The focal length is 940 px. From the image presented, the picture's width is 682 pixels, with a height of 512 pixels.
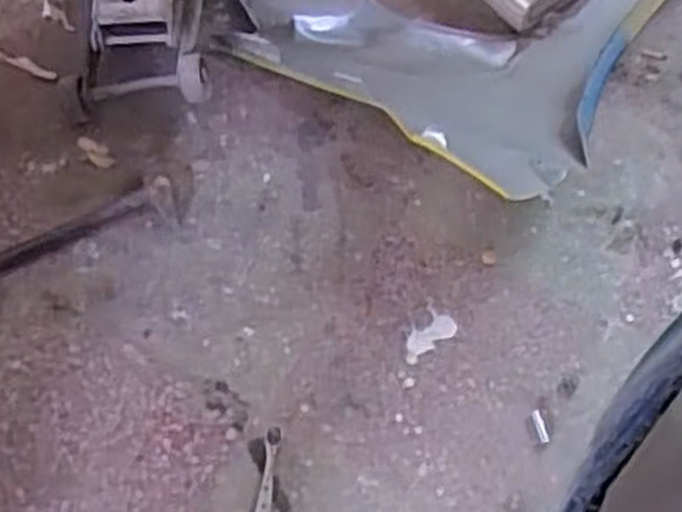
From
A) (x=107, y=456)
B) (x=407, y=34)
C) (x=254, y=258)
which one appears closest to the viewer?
(x=107, y=456)

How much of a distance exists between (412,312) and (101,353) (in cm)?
48.1

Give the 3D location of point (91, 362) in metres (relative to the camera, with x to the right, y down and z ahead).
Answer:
(-0.371, 0.157, 1.464)

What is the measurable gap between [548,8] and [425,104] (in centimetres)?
31.9

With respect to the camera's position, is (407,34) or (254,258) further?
(407,34)

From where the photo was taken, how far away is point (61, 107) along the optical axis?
169.9 centimetres

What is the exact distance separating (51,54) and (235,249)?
1.766 ft

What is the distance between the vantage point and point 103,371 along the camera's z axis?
1.460 meters

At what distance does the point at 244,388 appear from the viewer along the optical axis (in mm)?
1450

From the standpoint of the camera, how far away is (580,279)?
60.62 inches

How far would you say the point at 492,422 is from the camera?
143.5cm

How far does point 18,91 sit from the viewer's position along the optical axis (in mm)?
1733

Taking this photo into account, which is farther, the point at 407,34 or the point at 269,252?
the point at 407,34

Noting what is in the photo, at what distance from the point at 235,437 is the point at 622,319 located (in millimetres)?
641

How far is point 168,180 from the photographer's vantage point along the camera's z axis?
1595mm

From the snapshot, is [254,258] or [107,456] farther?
[254,258]

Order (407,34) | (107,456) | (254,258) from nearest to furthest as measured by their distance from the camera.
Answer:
(107,456) < (254,258) < (407,34)

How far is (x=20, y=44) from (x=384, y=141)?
28.59 inches

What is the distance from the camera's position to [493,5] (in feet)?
5.632

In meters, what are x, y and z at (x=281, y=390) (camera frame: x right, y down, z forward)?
(-0.088, 0.200, 1.453)

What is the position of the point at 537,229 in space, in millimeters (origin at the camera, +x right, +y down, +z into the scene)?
(339, -45, 1589)

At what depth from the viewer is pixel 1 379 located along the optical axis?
4.767 feet

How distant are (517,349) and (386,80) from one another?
576mm
